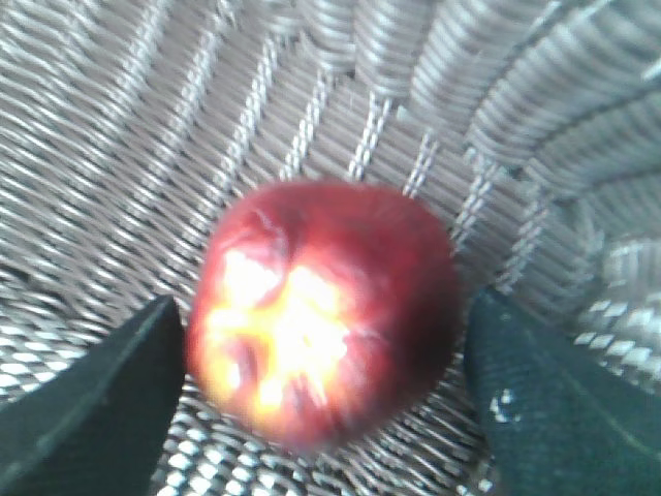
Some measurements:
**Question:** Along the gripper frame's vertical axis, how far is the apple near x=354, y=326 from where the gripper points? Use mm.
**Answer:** Just 19 mm up.

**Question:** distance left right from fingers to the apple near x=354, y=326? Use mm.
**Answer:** Estimate: 4 mm to the right.

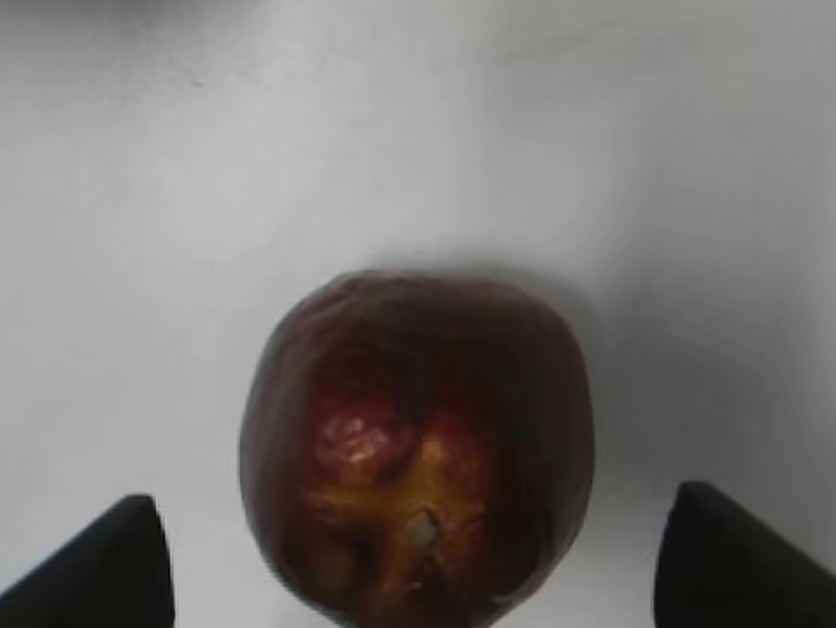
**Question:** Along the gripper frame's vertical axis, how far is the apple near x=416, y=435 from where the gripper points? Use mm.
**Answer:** Just 15 mm up.

